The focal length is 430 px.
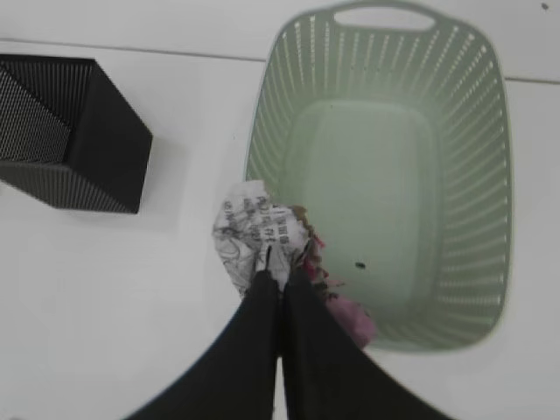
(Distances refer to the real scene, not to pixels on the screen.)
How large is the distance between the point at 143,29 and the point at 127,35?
16 mm

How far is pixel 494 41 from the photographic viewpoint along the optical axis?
0.380 meters

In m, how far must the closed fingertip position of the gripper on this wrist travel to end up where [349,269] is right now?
0.217

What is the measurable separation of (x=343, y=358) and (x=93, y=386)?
0.988 ft

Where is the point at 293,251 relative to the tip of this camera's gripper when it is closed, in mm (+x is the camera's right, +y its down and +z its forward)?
(5, -9, 3)

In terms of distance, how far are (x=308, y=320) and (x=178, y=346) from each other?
25.9cm

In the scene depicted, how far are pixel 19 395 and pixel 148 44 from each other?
0.308 metres

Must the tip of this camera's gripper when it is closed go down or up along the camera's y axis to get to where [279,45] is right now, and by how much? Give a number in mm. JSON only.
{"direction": "up", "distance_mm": 122}

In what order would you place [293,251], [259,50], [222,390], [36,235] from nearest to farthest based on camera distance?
[222,390]
[293,251]
[36,235]
[259,50]

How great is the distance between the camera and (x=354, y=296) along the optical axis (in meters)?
0.322

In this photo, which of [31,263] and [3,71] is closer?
[3,71]

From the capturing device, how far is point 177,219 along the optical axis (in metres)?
0.350

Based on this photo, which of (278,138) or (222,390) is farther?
(278,138)

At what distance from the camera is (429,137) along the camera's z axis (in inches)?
13.91

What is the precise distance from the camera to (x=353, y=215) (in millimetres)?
342

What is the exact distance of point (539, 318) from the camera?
1.020 feet

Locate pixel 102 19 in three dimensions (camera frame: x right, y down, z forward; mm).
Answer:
(-172, -167, 416)

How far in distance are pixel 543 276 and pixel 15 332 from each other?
1.307 ft

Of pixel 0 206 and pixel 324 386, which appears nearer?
pixel 324 386

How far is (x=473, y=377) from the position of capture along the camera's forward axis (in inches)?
11.89

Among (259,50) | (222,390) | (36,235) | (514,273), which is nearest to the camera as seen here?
(222,390)

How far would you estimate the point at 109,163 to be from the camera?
30.5 cm

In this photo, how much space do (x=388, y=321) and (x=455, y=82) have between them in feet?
0.587

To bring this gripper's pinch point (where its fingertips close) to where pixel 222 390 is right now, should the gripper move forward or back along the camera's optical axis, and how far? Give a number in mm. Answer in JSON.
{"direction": "back", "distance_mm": 55}

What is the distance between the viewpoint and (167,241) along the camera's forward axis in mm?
345

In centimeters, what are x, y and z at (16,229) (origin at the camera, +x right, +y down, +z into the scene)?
(-21.8, 3.0, 35.6)

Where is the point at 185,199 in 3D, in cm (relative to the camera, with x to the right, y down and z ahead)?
(-7.9, 0.5, 35.5)
